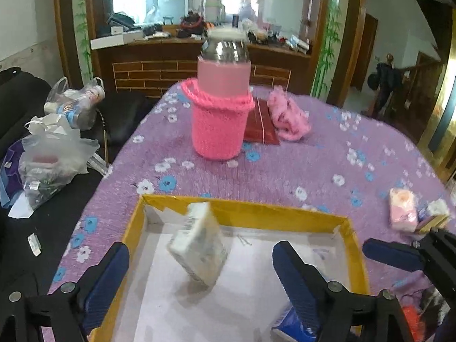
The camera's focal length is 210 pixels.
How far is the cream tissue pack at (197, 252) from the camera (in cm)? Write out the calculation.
Physical span ≈ 4.9 cm
Edge pixels: (187, 272), (216, 217)
Span in pixels = √((216 - 187)² + (272 - 217)²) = 62 px
Depth = focal length · physical span / span in pixels = 210 · 4.9 / 62 = 16.6 cm
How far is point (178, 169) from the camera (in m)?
0.28
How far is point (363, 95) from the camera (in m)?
2.98
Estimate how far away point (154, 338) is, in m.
0.14
